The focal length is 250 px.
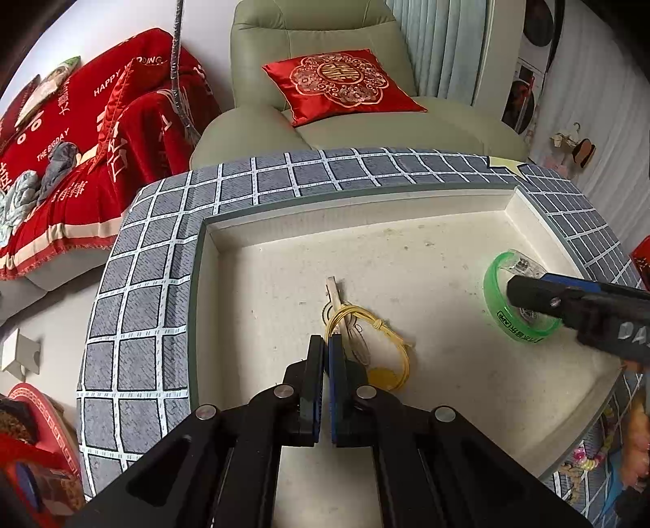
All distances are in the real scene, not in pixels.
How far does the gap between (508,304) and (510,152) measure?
0.691 m

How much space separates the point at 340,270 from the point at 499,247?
0.146 metres

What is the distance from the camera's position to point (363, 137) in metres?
0.507

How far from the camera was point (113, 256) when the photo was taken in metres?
0.175

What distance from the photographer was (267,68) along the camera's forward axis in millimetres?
632

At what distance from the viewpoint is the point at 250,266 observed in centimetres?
16.8

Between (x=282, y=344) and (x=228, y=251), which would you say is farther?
(x=228, y=251)

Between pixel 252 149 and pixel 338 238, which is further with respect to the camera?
pixel 252 149

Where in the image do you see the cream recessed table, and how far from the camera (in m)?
[466, 365], 0.127 m

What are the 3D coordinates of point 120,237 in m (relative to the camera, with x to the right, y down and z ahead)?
(-0.213, -0.042, 0.190)

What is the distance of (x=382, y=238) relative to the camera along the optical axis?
184mm

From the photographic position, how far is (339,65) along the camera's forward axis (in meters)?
0.592

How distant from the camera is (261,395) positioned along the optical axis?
0.075 metres

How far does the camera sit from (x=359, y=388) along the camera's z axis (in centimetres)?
8.1

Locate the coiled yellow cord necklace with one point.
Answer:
(382, 337)

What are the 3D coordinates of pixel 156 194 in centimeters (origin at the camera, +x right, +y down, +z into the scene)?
(-19.5, -9.5, 22.5)

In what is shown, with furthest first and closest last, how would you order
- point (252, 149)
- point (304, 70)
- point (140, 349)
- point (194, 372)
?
1. point (304, 70)
2. point (252, 149)
3. point (140, 349)
4. point (194, 372)

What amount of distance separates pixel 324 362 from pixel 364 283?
0.068 meters

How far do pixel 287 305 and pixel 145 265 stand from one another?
0.436ft
